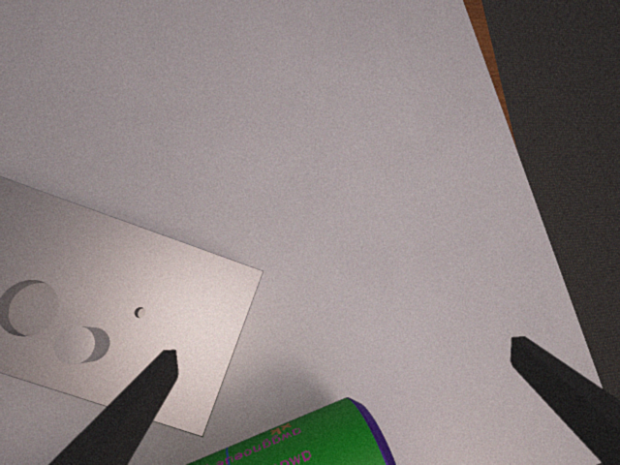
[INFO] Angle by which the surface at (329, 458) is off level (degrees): 32°
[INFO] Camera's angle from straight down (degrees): 18°
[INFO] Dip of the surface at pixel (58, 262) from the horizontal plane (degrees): 0°
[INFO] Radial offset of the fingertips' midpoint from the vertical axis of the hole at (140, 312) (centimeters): 7cm
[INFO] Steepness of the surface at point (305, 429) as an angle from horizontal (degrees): 66°
